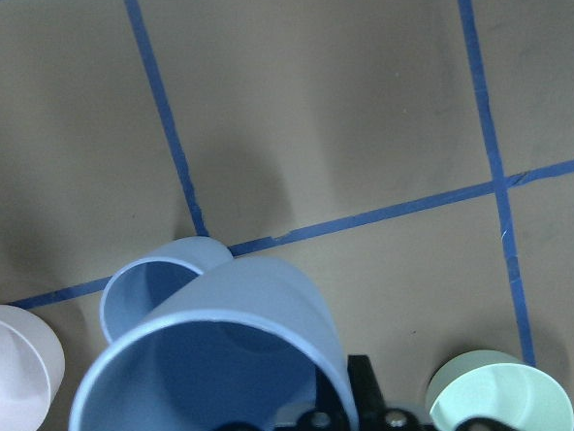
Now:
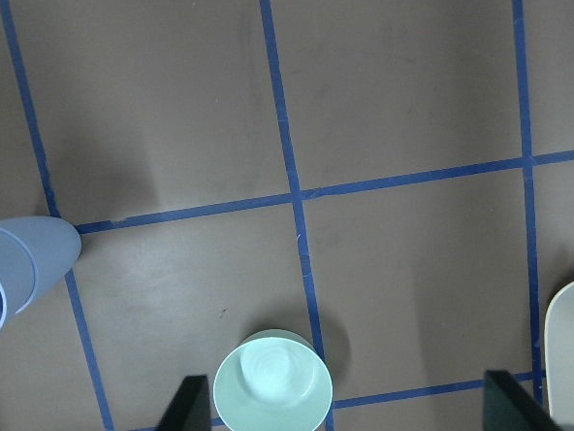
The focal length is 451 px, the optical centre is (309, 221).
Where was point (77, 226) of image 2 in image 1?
[230, 247]
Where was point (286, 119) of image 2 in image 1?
[485, 88]
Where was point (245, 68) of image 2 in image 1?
[432, 28]
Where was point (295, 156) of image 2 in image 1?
[497, 134]
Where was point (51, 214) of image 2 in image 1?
[198, 233]
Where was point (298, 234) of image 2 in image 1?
[503, 231]
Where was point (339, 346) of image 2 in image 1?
[555, 363]
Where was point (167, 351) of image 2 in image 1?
hidden
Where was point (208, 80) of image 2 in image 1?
[386, 48]
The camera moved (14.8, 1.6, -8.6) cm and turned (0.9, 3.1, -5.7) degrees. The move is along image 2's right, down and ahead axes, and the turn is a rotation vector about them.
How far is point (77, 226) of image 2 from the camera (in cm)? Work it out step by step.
Same point in image 1: (230, 247)
Lens distortion: small
With the camera's turn undone = (230, 247) rotated by (-0.9, -3.1, 5.7) degrees = (202, 245)
Parallax in x = 202 − 77 = 125 px
Pixels from centre = 202 − 309 = -107 px
Depth = (focal length × move right − pixels from centre × move ahead) ÷ parallax = (451 × 14.8 − (-107) × (-8.6)) ÷ 125 = (6674.8 − 920.2) ÷ 125 = 5754.6 ÷ 125 = 46.0 cm
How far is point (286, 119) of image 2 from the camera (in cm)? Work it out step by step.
Same point in image 1: (485, 88)
Lens distortion: small
With the camera's turn undone = (485, 88) rotated by (-0.9, -3.1, 5.7) degrees = (468, 115)
Parallax in x = 468 − 286 = 182 px
Pixels from centre = 468 − 309 = 159 px
Depth = (focal length × move right − pixels from centre × move ahead) ÷ parallax = (451 × 14.8 − 159 × (-8.6)) ÷ 182 = (6674.8 − (-1367.4)) ÷ 182 = 8042.2 ÷ 182 = 44.2 cm
